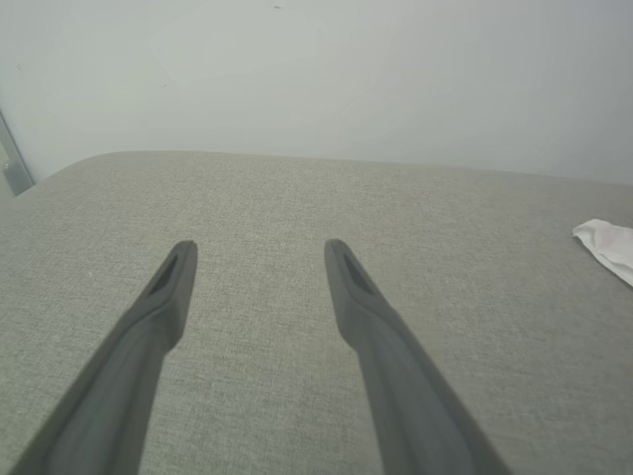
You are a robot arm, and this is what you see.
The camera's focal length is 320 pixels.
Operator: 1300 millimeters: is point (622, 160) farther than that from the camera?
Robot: no
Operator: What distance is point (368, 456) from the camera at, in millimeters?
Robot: 154
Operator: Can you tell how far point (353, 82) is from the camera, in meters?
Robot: 0.531
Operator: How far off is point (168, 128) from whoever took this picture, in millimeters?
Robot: 591
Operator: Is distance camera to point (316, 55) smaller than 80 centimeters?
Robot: yes
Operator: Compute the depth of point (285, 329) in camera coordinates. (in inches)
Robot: 7.9
